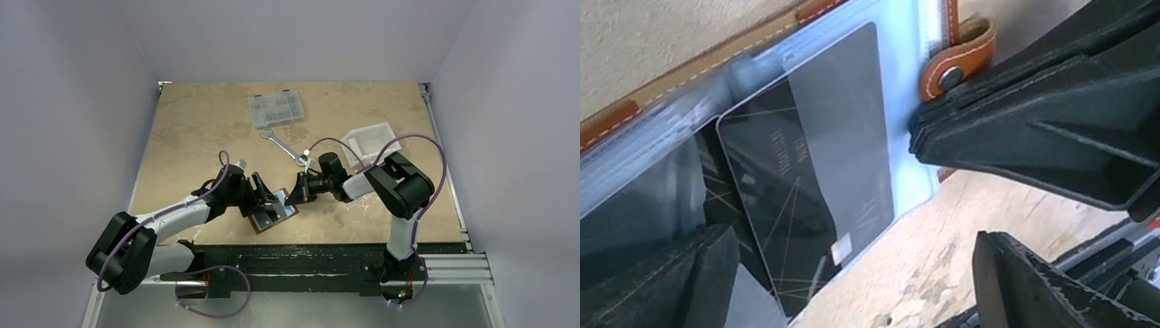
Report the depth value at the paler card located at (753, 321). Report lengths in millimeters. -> around 179 millimeters
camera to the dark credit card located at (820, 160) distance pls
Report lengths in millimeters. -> around 170 millimeters
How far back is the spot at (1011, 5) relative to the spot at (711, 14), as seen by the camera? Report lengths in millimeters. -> around 82 millimeters
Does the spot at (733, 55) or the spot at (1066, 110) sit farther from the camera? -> the spot at (1066, 110)
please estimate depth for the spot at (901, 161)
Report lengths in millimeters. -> around 199 millimeters
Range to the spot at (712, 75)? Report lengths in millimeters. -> around 137 millimeters
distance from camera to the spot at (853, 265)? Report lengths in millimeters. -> around 225 millimeters
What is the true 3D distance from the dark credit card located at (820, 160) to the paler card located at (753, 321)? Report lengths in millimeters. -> around 54 millimeters
